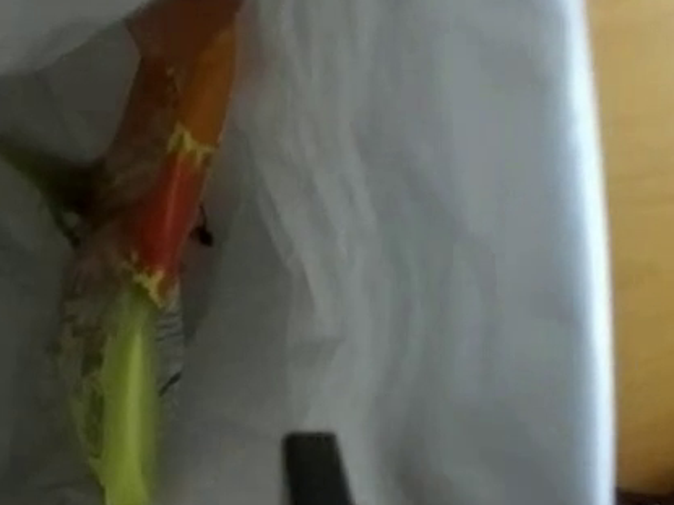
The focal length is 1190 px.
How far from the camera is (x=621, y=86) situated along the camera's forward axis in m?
0.417

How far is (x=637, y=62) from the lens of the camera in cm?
41.4

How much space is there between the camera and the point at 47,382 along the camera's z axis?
379 millimetres

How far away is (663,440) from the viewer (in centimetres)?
46.0

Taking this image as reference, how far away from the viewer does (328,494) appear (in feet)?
0.477

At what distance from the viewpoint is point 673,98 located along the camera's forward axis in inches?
16.52

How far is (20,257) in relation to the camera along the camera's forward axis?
1.245 feet

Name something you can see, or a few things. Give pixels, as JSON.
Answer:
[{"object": "crinkled wrapper", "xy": [148, 254]}]
